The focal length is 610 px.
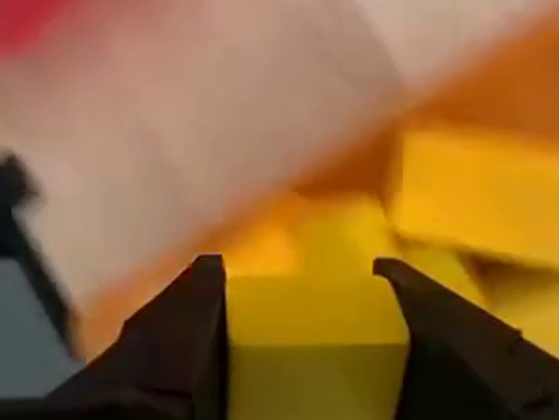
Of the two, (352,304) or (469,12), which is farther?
(469,12)

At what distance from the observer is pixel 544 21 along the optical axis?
18.1 cm

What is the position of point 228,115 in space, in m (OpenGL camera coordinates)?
(-0.020, 0.036, -0.230)

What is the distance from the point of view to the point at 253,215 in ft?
0.767

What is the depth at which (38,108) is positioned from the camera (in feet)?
0.868

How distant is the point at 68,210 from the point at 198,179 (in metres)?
0.072

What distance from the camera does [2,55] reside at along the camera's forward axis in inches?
10.36

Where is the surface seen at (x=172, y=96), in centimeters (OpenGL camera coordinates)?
(-4.2, 4.5, -23.7)

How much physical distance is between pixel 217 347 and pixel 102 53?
198 mm

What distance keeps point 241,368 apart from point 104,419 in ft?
0.152

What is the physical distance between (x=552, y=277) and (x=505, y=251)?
1.7 cm

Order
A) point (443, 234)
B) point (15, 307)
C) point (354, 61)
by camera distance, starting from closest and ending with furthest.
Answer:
point (443, 234), point (354, 61), point (15, 307)

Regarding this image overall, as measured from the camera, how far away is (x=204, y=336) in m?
0.073

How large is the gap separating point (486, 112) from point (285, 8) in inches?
3.00

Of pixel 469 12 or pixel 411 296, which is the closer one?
pixel 411 296

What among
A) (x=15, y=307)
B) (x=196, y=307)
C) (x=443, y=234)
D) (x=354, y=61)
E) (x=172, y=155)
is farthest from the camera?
(x=15, y=307)

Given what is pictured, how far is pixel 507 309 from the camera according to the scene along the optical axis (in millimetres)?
182

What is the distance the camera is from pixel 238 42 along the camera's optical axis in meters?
0.219

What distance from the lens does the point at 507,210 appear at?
0.172m

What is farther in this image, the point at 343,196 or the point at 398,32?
the point at 343,196

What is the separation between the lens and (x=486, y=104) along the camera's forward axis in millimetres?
194

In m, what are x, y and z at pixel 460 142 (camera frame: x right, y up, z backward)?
(0.051, 0.019, -0.175)

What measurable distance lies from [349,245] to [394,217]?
18 millimetres
